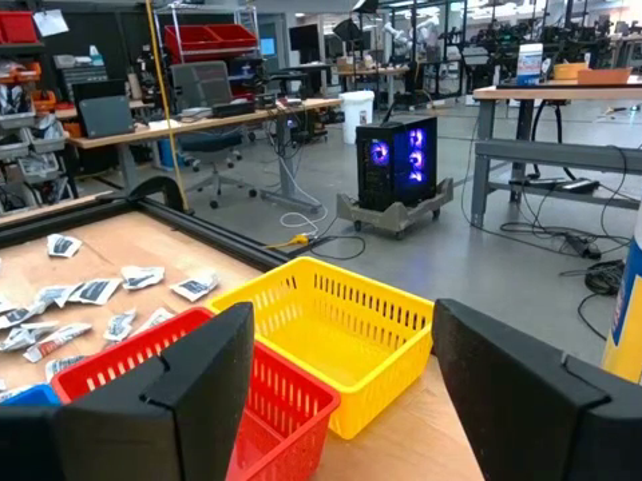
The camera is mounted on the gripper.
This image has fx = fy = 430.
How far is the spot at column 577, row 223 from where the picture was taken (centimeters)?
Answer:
The z-distance from the camera to the spot at column 577, row 223 is 279.4 centimeters.
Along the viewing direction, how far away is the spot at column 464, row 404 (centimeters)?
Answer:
The estimated depth of the spot at column 464, row 404 from the camera is 9.0 centimeters.
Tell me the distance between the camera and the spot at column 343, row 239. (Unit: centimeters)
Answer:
Along the camera's viewing axis, the spot at column 343, row 239 is 281.5 centimeters out.
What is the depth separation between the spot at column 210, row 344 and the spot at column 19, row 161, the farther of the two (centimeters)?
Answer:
Relative to the spot at column 210, row 344, the spot at column 19, row 161 is further back by 193.6 centimeters.
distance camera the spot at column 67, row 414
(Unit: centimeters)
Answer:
The camera sees the spot at column 67, row 414 at a depth of 3.5 centimeters.
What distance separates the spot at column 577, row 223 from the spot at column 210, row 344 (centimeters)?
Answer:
From the spot at column 577, row 223 to the spot at column 210, row 344 it is 317.4 centimeters.
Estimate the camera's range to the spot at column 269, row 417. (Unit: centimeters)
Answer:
By my estimate, the spot at column 269, row 417 is 28.4 centimeters from the camera.
